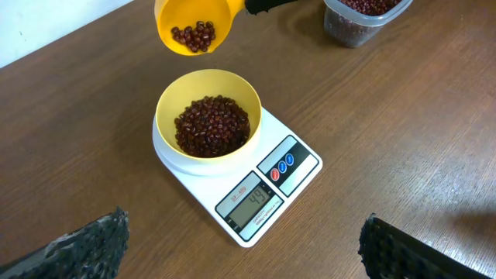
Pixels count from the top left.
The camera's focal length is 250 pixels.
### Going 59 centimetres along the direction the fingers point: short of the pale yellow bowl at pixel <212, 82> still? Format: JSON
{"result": false}

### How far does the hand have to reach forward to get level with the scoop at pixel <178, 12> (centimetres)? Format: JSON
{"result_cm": 16.3}

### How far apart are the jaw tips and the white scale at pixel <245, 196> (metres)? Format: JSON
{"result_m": 0.216}

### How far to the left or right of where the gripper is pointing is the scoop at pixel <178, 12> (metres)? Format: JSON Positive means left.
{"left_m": 0.058}

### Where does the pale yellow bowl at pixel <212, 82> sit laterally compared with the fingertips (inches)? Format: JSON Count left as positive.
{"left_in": 1.8}

